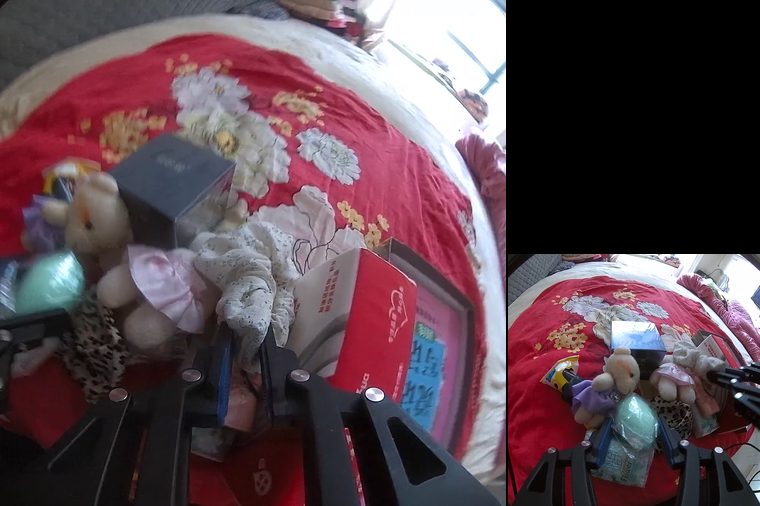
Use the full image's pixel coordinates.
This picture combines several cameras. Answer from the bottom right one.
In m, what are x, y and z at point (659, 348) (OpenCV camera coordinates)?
(0.034, -0.043, 0.156)

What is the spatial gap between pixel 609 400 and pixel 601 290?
0.433 m

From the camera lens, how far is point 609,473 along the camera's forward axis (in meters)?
0.092

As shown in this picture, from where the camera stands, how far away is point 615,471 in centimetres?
9.2

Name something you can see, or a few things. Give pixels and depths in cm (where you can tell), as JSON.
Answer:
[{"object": "dark blue box", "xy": [637, 339], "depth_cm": 15.8}, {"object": "pink quilt", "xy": [743, 326]}, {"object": "leopard-print cloth", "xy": [675, 413], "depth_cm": 13.4}, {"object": "red bedspread", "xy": [530, 374]}, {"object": "purple dress", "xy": [593, 398], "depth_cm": 11.2}, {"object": "yellow snack packet", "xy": [556, 377], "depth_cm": 13.3}]

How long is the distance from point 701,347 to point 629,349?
0.151m

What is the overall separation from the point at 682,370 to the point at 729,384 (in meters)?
0.070

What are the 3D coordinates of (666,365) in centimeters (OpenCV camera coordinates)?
(4.8, -2.2, 17.2)

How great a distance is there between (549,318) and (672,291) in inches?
24.31

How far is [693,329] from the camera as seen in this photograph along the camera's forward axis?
1.146 feet

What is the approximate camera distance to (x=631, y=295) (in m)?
0.360

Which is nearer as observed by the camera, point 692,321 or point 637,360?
point 637,360

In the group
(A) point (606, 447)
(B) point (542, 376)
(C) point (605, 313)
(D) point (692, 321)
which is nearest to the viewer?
(A) point (606, 447)

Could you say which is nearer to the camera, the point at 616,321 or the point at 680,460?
the point at 680,460

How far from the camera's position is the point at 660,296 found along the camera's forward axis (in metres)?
0.427

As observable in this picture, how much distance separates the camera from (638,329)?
0.172 meters

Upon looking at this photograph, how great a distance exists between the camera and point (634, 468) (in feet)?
0.310

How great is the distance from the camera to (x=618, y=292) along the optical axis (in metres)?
0.353
